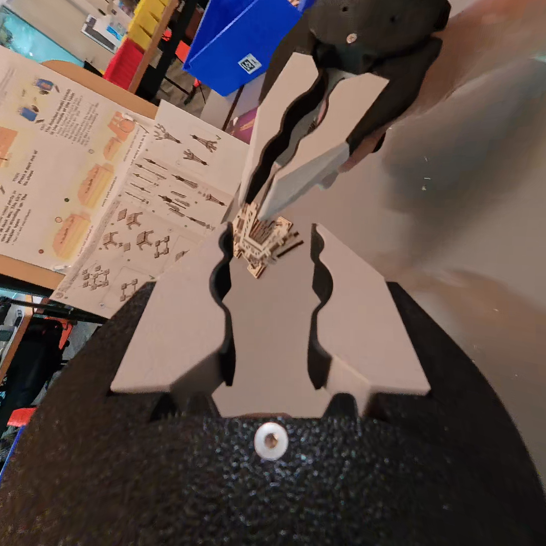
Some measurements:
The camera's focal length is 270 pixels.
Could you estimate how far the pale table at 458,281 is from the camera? ~202mm
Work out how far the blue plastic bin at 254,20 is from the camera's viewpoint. ~402mm
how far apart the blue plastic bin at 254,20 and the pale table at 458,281 ~480mm
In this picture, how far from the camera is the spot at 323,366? ~73mm
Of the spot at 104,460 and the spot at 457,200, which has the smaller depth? The spot at 104,460
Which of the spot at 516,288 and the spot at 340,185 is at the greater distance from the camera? The spot at 340,185
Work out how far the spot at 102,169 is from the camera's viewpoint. ~424mm
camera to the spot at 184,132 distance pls ~416mm
